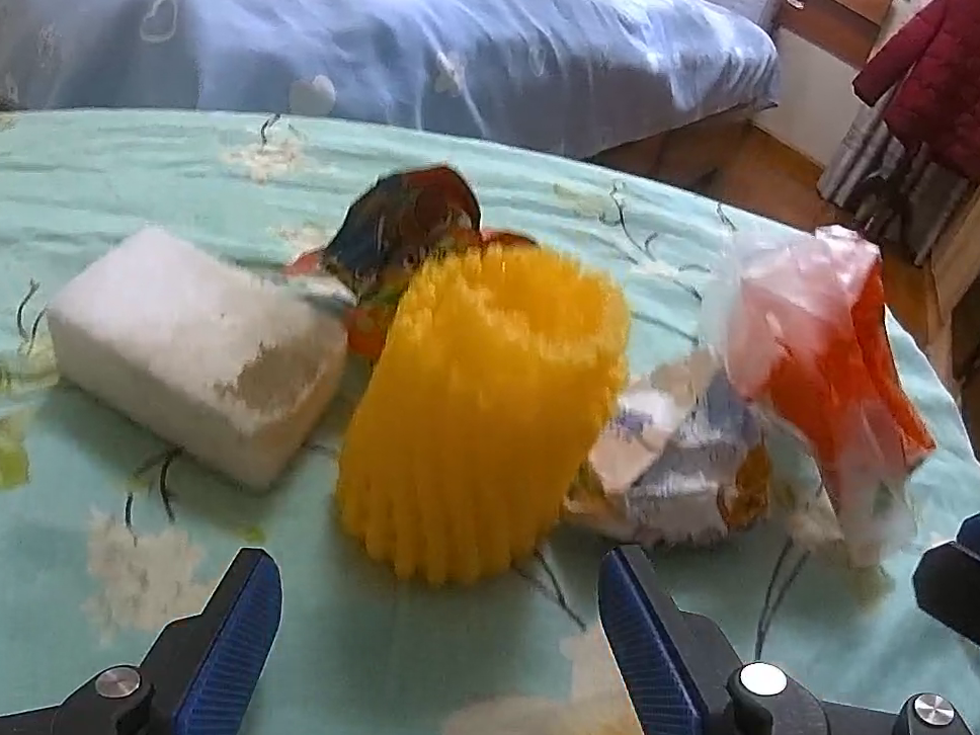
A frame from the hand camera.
Suppose a toss meant for the dark snack wrapper at pixel 406,232 hit the white foam block at pixel 198,363 instead. Did it go wide to the left or right of the target, as seen by the camera?
left
Reading the image from its top edge downward, does the dark snack wrapper at pixel 406,232 come before the white foam block at pixel 198,363?
yes
Would the white foam block at pixel 198,363 be left of centre in a horizontally flipped copy of this image?
no
If the photo were rotated 180 degrees, which side of the crumpled printed wrapper at pixel 684,475 would the dark snack wrapper at pixel 406,232 be on, left or right?
right
